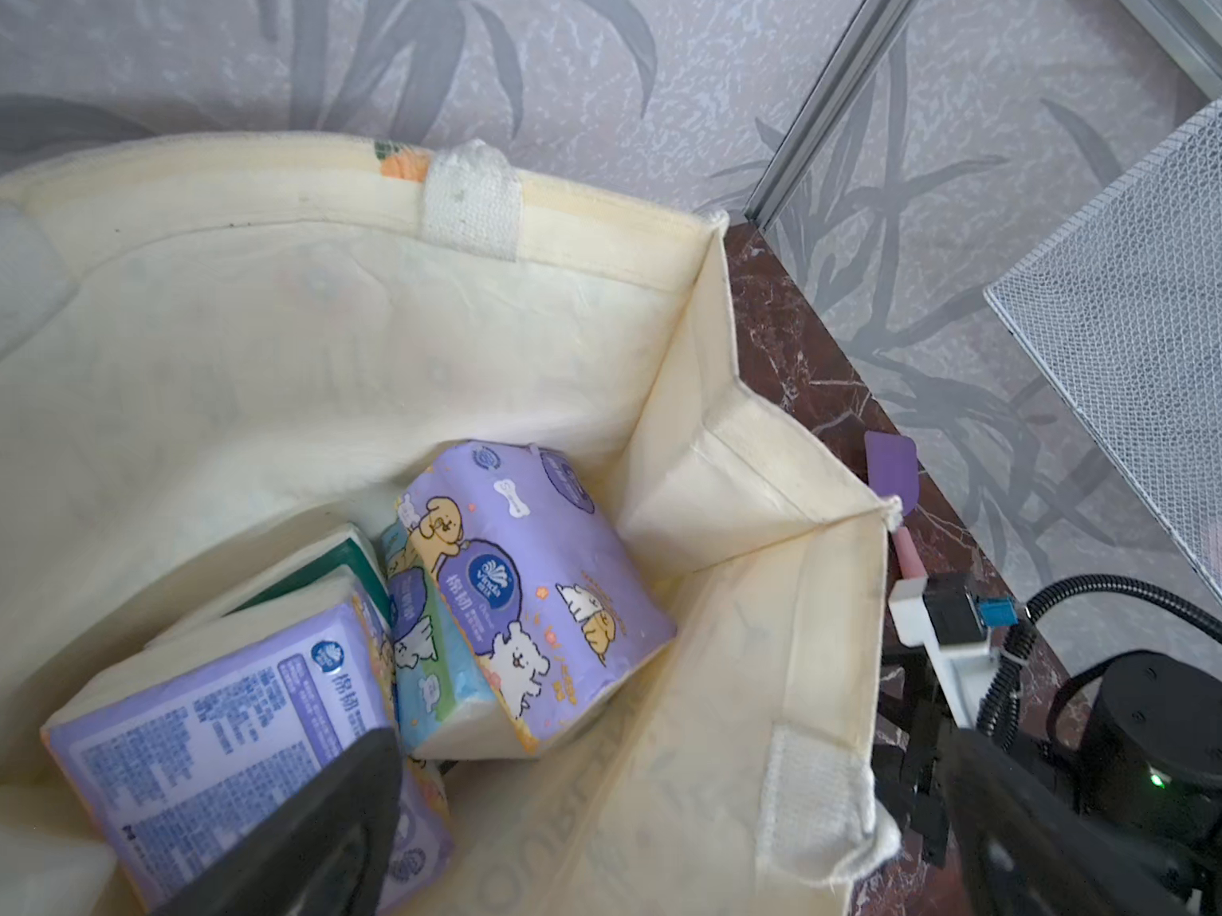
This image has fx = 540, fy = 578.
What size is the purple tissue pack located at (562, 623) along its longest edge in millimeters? Approximately 136 mm
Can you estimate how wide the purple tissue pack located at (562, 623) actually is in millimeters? Approximately 88 mm
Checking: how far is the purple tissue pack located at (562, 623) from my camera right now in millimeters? Approximately 243 mm
